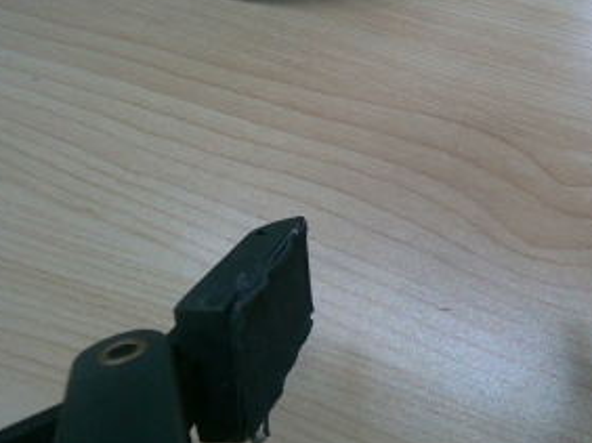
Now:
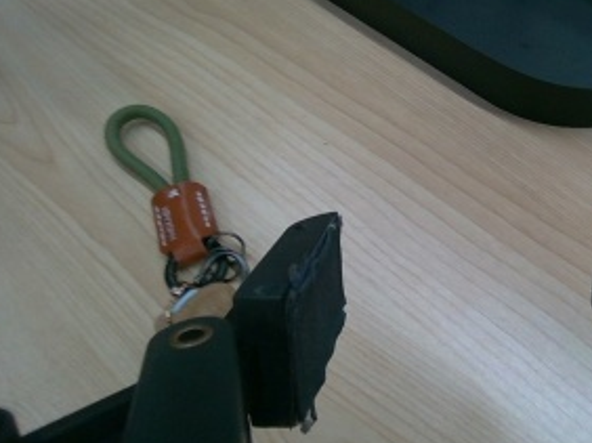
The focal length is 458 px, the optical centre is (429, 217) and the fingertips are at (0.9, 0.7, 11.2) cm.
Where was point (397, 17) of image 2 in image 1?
out of view
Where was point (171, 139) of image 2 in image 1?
out of view
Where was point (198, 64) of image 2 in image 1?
out of view
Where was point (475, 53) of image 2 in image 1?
out of view
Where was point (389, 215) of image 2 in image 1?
[115, 132]
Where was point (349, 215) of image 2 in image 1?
[62, 145]
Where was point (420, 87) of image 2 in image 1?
out of view
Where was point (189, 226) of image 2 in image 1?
out of view
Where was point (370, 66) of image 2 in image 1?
out of view
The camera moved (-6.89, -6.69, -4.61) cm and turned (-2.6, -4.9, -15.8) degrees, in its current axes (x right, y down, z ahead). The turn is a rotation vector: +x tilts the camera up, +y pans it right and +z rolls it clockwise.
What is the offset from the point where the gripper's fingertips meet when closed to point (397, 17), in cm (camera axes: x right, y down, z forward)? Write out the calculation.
In image 1: out of view, so can't triangulate
Depth: about 26.3 cm
Right of the camera = (x - centre x) * depth / focal length = (397 - 429) * 26.3 / 458 = -1.8 cm
Down from the camera = (y - centre y) * depth / focal length = (17 - 217) * 26.3 / 458 = -11.5 cm
From the fingertips = (right, down, depth) - fingertips = (-1.8, -11.5, 26.3) - (0.9, 0.7, 11.2) = (-2.7, -12.2, 15.1) cm
Between the fingers? no
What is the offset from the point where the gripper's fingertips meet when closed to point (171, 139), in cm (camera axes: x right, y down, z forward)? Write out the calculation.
In image 1: out of view, so can't triangulate
Depth: about 23.5 cm
Right of the camera: about -13.4 cm
Down from the camera: about -4.0 cm
From the fingertips = (right, down, depth) - fingertips = (-13.4, -4.0, 23.5) - (0.9, 0.7, 11.2) = (-14.3, -4.7, 12.3) cm
Between the fingers? no
